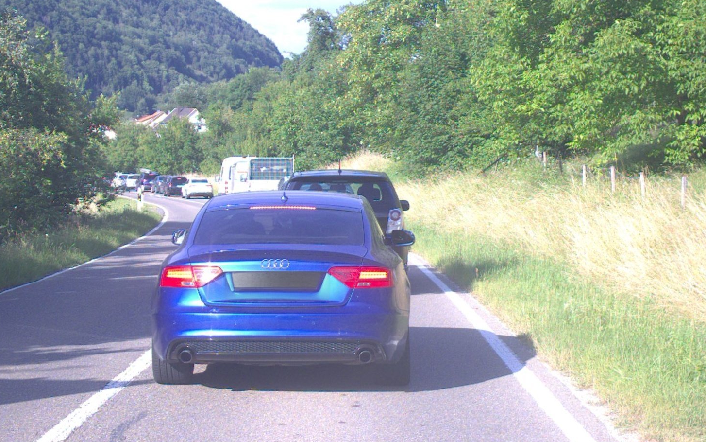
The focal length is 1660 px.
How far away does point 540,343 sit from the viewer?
1518 cm

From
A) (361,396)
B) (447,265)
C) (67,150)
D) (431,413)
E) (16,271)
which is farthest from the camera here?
(67,150)

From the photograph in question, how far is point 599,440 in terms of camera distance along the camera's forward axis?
963 cm

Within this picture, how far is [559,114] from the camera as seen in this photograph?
45675 mm

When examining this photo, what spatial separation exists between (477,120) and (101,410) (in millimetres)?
44531

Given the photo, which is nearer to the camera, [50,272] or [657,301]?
[657,301]

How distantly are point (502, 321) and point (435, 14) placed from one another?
56765 millimetres

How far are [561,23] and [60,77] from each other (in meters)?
12.9

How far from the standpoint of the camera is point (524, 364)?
1349 centimetres

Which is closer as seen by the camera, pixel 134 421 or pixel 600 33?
pixel 134 421

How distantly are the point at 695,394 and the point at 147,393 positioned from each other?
367cm

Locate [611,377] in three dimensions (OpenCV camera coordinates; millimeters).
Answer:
(1841, 1107, 11893)

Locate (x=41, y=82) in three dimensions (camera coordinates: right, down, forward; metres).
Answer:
(-7.68, -3.38, 40.88)

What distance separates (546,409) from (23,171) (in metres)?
26.2

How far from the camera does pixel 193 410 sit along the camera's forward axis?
10.7m

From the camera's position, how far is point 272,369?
11.1 meters

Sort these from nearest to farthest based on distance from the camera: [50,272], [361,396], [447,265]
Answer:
[361,396] → [50,272] → [447,265]

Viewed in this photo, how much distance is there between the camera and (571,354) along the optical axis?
1360cm

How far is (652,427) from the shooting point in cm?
1004

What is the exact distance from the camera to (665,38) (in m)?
38.6

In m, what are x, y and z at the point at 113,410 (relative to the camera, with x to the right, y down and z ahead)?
(-1.54, 1.21, 10.73)

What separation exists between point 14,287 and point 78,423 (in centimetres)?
1297
